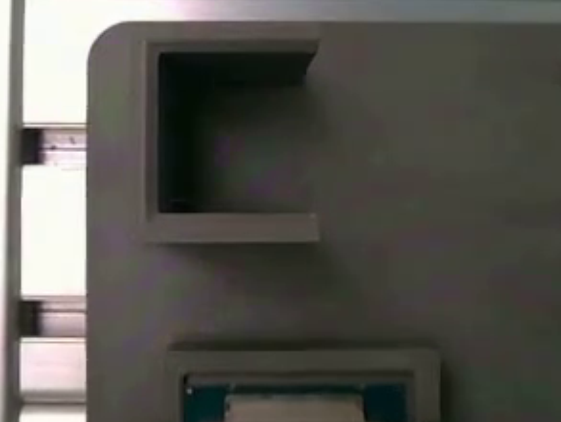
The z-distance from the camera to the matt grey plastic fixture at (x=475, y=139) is 17.3 centimetres.
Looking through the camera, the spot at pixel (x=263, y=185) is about 17.1 centimetres away.
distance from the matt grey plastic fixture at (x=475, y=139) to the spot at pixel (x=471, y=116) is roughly 0.5 centimetres
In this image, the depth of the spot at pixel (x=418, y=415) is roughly 16.0 centimetres.
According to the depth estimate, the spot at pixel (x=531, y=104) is 17.4 centimetres from the camera.
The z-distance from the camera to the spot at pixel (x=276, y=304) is 17.1 centimetres.
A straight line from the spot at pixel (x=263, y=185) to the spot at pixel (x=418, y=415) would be 5.9 centimetres long.
